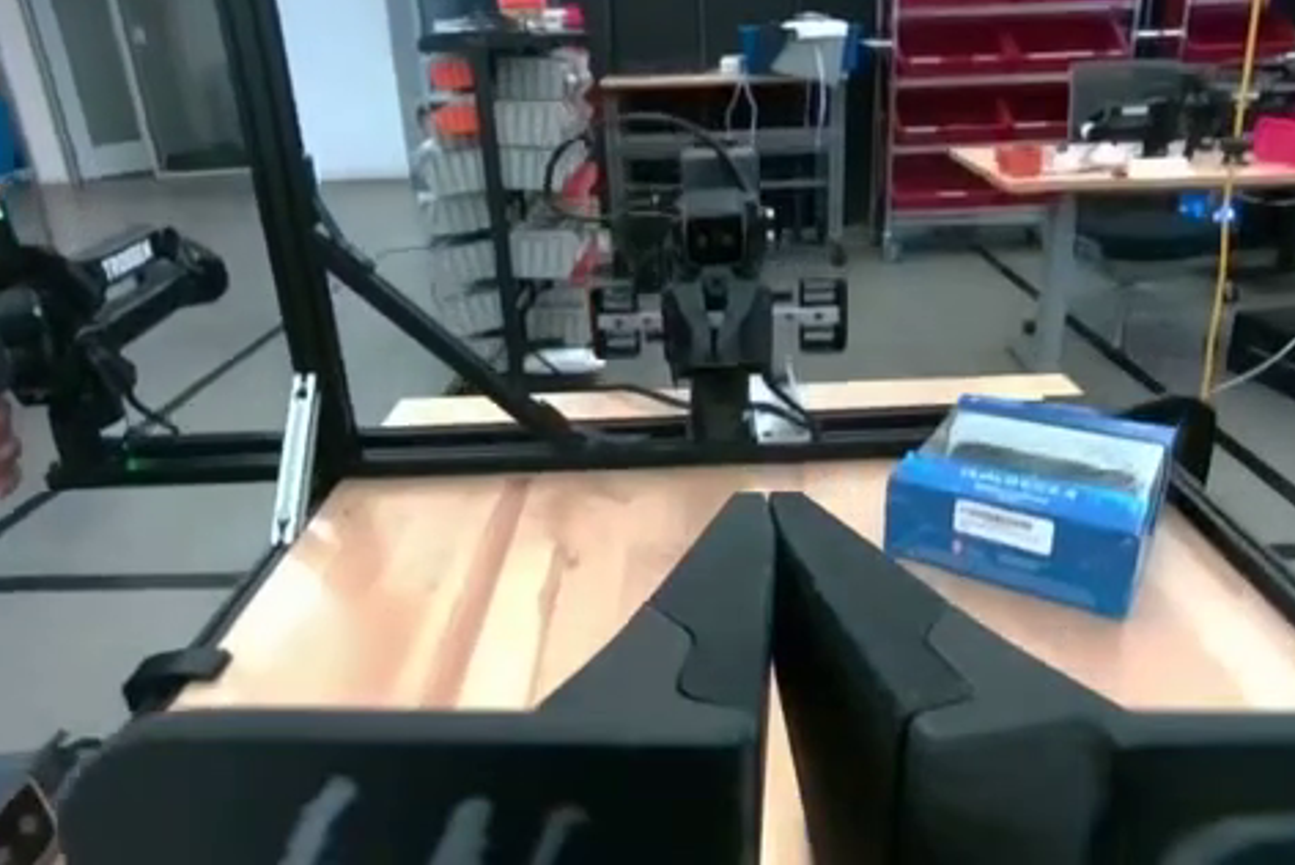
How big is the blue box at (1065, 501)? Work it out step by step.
Real size ~ 16.6 cm
Edges: (905, 456), (1153, 526)
Size in the image = sqrt((1153 - 905)**2 + (526 - 456)**2) = 258 px
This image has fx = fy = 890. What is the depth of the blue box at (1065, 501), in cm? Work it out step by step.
Distance = focal length * real size / size in the image = 890 * 16.6 / 258 = 57.3 cm
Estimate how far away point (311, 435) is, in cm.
75.5
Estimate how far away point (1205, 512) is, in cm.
65.2
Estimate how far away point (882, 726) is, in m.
0.062
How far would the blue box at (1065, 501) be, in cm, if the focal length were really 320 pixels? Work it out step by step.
Distance = focal length * real size / size in the image = 320 * 16.6 / 258 = 20.6 cm
